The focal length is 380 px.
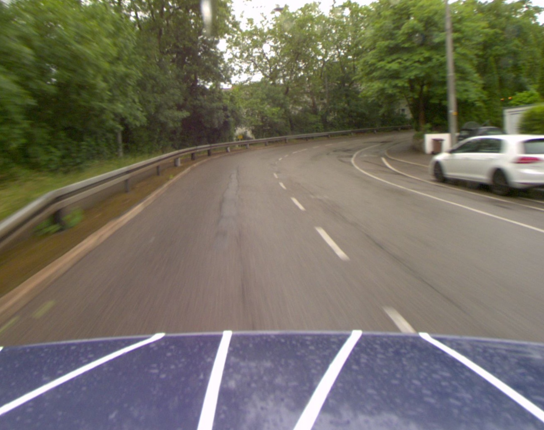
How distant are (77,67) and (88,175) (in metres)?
3.57

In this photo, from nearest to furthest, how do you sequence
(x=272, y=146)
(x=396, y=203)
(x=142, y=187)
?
1. (x=396, y=203)
2. (x=142, y=187)
3. (x=272, y=146)

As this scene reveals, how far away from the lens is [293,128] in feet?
148

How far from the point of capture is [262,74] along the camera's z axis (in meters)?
43.1

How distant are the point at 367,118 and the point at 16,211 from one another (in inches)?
1962

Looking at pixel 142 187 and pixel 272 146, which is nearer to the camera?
pixel 142 187

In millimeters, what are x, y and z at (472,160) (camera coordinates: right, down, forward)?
(5241, -1491, 10745)

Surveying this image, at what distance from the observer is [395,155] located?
2456 cm

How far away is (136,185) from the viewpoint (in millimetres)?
11704

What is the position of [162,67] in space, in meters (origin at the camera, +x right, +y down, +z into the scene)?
(-6.32, -8.34, 20.34)

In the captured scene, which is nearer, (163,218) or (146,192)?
(163,218)

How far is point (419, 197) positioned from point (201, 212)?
601 centimetres

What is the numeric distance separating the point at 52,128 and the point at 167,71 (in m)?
10.4

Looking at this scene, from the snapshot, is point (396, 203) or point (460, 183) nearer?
point (396, 203)

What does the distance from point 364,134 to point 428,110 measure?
2402cm

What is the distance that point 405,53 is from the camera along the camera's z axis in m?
23.1

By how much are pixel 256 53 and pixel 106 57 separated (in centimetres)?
4123

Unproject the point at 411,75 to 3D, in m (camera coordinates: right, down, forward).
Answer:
(7.87, -7.98, 21.84)

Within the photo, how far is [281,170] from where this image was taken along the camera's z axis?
58.9 ft

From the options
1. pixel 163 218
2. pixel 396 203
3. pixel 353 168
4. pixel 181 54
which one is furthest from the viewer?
pixel 181 54

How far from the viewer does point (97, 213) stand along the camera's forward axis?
7.56m

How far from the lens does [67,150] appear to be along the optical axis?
12.7 meters

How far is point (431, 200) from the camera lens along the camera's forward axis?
10388 millimetres
